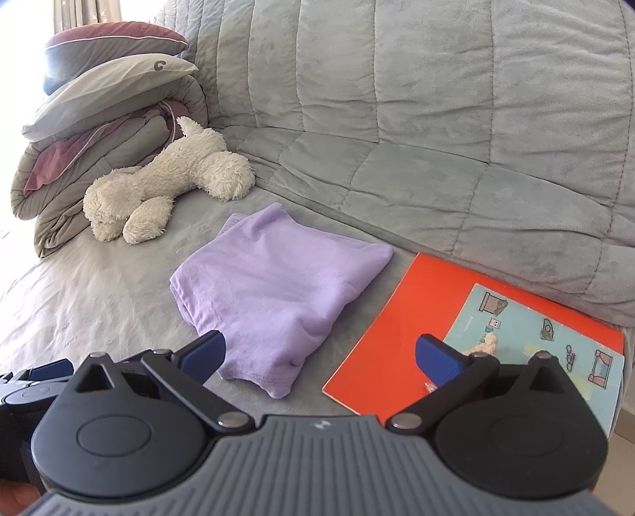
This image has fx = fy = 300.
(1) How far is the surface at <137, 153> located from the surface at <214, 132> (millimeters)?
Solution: 238mm
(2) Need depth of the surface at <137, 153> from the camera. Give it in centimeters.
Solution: 53.4cm
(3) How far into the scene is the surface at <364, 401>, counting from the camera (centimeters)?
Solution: 19.1cm
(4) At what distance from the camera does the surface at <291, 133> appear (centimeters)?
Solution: 43.8cm
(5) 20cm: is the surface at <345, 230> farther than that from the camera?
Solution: yes
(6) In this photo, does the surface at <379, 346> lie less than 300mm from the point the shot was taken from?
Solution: yes
